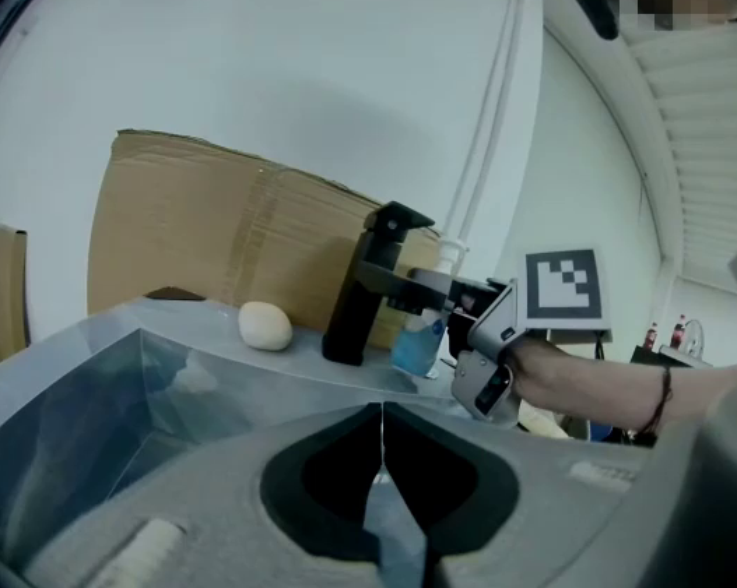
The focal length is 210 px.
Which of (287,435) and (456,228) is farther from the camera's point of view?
(456,228)

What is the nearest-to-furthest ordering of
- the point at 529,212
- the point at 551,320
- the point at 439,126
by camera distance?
the point at 551,320 < the point at 439,126 < the point at 529,212

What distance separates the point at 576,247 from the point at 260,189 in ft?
1.103

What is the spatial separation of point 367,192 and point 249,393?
1.002 ft

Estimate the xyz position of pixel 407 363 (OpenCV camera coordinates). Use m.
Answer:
(0.042, 0.077, 0.222)

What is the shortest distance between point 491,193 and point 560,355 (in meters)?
0.324

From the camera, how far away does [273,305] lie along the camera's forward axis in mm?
280

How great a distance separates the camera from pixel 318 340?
268 mm

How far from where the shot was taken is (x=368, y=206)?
0.918ft

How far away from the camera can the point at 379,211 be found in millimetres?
189

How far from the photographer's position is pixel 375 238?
0.213 m

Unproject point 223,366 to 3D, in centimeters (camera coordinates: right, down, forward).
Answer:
(-13.2, 6.4, 16.6)

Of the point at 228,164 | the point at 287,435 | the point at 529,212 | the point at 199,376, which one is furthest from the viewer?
the point at 529,212

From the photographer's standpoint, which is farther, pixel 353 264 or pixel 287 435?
pixel 353 264

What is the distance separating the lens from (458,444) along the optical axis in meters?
0.060

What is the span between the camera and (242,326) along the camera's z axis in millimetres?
201

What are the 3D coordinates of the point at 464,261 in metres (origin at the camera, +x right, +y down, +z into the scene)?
(0.166, -0.057, 0.340)

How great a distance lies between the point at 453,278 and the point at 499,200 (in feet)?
0.897

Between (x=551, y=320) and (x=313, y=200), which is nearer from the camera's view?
(x=551, y=320)

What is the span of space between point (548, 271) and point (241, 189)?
34.1 cm

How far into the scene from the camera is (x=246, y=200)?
0.248 m

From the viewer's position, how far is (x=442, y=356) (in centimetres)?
36.5

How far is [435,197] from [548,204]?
0.628 m
